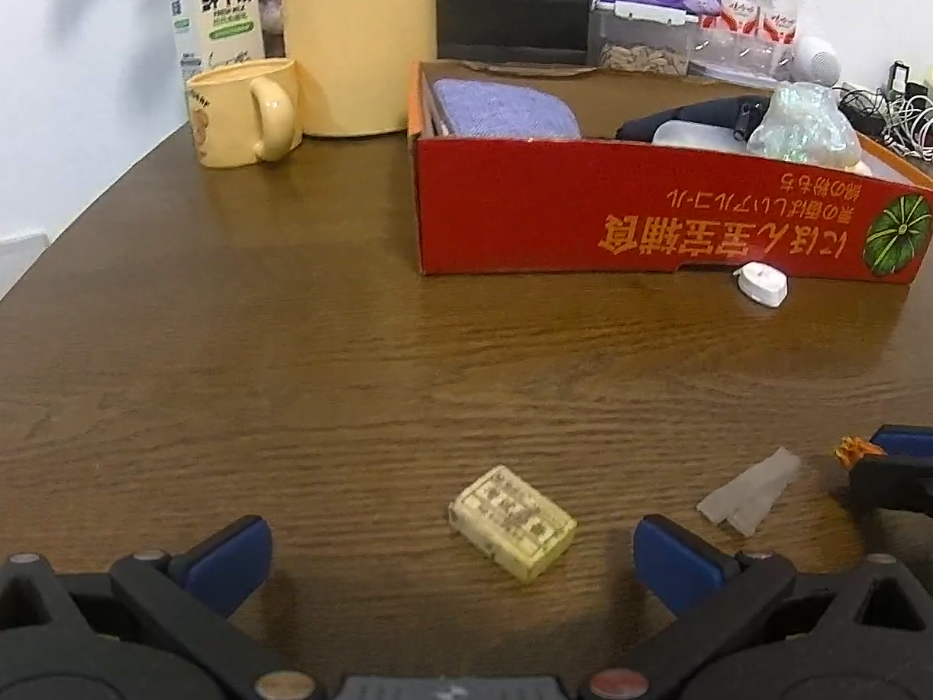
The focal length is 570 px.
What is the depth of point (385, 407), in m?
0.209
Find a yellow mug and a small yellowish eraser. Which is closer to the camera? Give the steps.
Yellow mug: pixel (243, 108), depth ≈ 39.1 cm
Small yellowish eraser: pixel (502, 515), depth ≈ 15.7 cm
Depths: 15.7 < 39.1
Closer to the camera: small yellowish eraser
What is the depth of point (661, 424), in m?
0.200
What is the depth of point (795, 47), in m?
0.582
